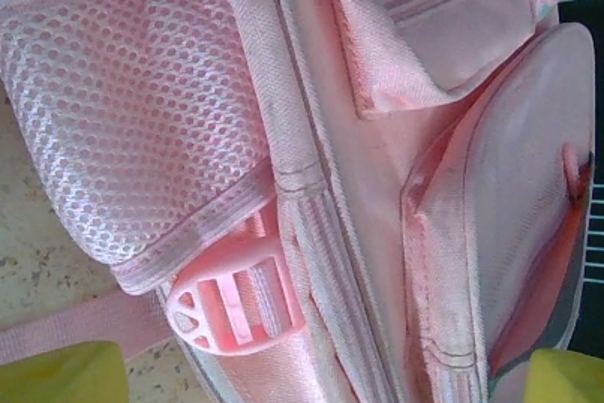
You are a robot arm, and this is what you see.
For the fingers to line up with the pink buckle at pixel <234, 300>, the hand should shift 2.5 cm to the left.
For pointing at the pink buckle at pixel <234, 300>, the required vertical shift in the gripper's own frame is down.
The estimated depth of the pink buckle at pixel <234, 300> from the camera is 16.1 cm.
